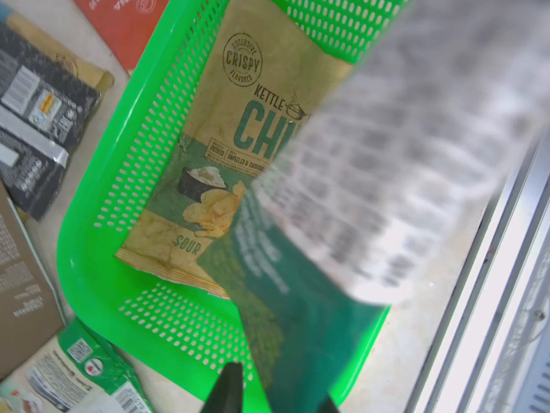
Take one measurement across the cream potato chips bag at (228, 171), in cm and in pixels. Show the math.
Real size ≈ 27.9 cm
Edges: (179, 282), (295, 24)
Apparent size = √((295 − 179)² + (282 − 24)²) = 283 px
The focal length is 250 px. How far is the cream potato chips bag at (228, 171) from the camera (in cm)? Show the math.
Depth = focal length × real size / apparent size = 250 × 27.9 / 283 = 24.6 cm
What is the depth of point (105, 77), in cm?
29.6
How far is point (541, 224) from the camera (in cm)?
27.0
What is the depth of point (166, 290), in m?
0.265
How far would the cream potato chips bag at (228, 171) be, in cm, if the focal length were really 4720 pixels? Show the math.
Depth = focal length × real size / apparent size = 4720 × 27.9 / 283 = 465.3 cm
